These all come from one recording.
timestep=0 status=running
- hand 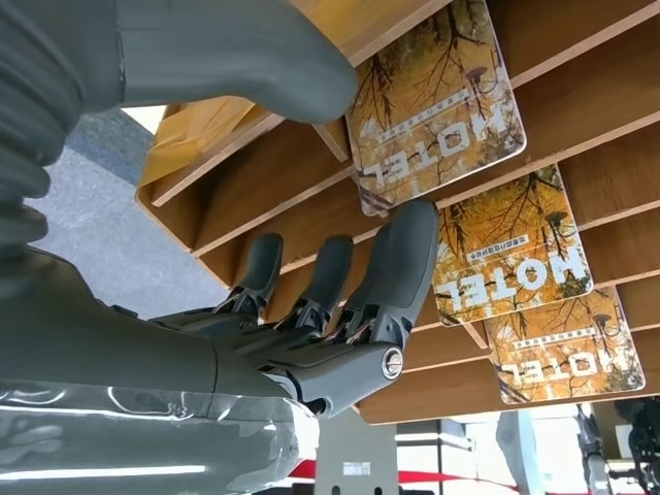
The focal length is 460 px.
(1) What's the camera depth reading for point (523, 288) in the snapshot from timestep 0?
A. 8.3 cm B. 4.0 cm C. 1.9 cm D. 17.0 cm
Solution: D
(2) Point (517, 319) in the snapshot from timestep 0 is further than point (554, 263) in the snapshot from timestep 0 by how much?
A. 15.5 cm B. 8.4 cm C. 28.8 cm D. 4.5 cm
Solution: D
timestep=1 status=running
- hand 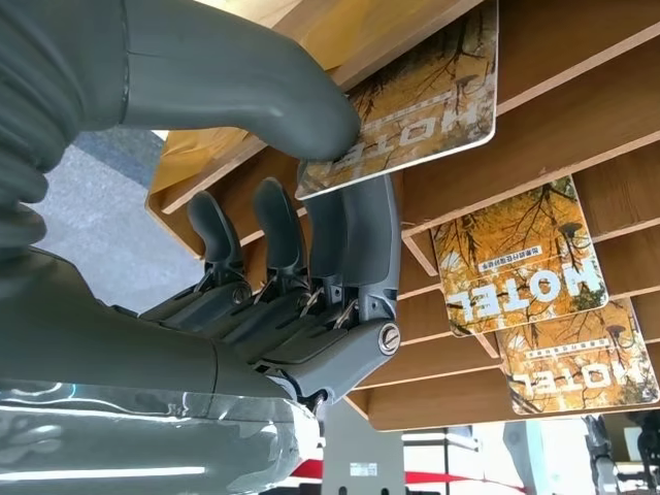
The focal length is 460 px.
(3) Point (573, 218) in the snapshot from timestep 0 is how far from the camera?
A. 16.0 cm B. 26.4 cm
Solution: A
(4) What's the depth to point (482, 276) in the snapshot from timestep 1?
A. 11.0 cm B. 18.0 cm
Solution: B
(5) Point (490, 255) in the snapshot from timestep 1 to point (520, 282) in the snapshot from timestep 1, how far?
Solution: 1.5 cm.
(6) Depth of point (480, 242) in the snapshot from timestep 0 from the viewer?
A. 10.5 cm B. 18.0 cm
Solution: B
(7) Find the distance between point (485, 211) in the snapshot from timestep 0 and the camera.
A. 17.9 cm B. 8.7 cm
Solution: A
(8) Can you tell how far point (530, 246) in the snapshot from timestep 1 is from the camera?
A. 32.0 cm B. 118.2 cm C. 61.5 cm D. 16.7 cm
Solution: D
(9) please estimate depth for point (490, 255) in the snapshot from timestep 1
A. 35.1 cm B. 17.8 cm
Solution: B
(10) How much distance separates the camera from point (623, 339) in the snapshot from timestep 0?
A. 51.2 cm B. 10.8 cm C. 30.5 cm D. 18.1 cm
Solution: D
